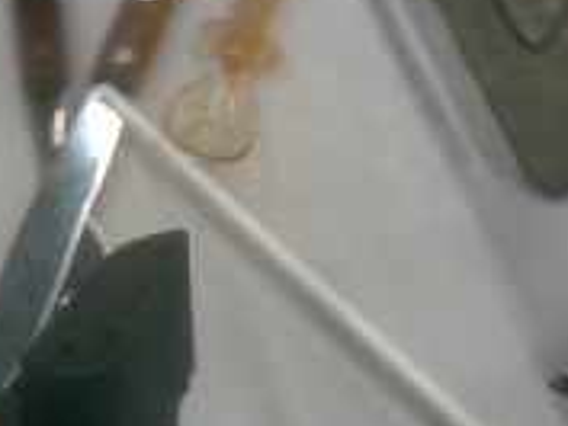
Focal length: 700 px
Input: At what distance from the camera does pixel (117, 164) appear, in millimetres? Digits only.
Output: 208
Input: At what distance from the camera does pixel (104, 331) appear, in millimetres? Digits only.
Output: 75
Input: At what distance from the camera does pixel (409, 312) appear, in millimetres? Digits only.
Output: 200
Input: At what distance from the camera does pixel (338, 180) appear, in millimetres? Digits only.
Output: 216
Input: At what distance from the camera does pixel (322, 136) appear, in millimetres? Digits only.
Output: 223
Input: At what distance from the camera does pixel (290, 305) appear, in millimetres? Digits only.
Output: 195
